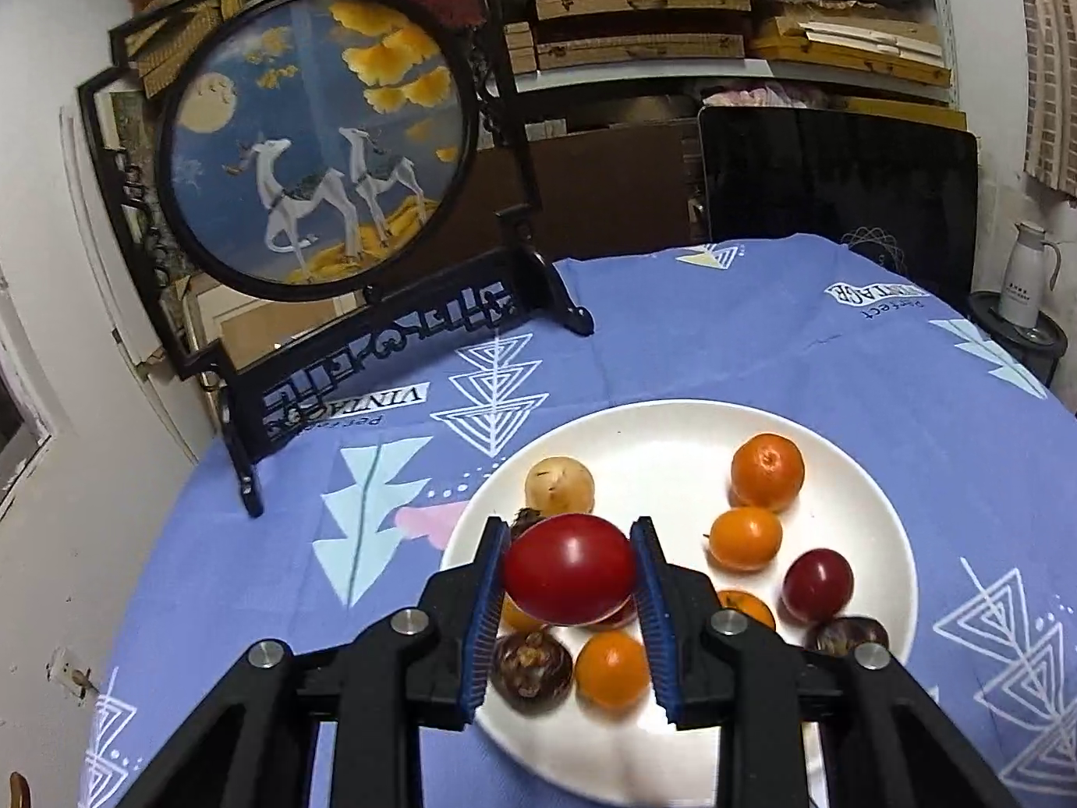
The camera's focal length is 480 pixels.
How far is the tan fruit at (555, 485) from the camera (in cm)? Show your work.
Actual size ≈ 4.1 cm
Endpoints: (524, 489), (593, 482)
Apparent size = √((593 - 524)² + (489 - 482)²) = 69 px
Depth = focal length × actual size / apparent size = 480 × 4.1 / 69 = 28.5 cm
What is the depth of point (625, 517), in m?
0.289
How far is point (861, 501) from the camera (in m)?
0.242
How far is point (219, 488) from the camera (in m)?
0.376
